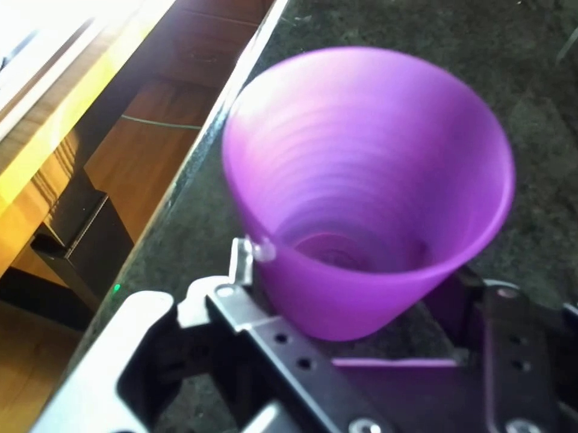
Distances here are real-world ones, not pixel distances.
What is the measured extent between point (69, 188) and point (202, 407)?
0.393 m

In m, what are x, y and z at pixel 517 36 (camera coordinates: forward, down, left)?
(0.282, -0.110, -0.139)

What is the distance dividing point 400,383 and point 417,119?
0.080 metres

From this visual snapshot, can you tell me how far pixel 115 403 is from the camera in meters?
0.080

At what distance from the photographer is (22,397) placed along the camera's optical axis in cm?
107.1

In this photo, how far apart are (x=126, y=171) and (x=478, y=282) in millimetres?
1363

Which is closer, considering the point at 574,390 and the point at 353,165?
the point at 574,390

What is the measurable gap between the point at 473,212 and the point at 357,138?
0.047 m

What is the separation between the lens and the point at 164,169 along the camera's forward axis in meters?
1.375

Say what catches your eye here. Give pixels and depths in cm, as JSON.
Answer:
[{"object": "cup", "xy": [366, 181], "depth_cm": 16.6}]

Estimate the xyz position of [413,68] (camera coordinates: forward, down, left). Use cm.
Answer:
(12.9, -4.2, -3.5)

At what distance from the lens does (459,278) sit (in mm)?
140

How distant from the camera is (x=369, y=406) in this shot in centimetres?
7.5

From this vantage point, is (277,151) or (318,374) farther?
(277,151)

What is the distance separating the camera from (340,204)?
0.588 feet

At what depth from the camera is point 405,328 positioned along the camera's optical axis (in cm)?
18.1

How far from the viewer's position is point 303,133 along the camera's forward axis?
150mm

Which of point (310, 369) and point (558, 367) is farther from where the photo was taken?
point (558, 367)
